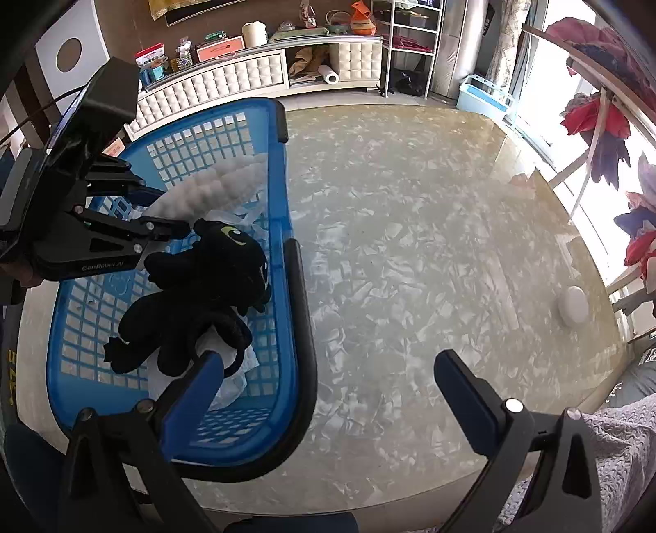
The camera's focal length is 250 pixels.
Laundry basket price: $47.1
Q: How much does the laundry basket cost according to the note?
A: The laundry basket costs $47.1.
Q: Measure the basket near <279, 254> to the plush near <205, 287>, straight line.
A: As the crow flies, the basket near <279, 254> to the plush near <205, 287> is 87 mm.
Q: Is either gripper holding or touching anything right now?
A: The gripper on the left is at the blue basket, with its jaws over the edges, while the one on the right looks empty.
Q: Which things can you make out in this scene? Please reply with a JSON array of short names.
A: ["blue plastic basket", "black plush toy", "grey fluffy item", "marbled surface", "round white object", "black grippers", "white tufted cabinet", "metal shelf rack", "hanging clothes"]
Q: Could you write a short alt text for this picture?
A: A blue plastic basket holding a black plush toy sits on a glossy marbled surface between black robotic grippers.
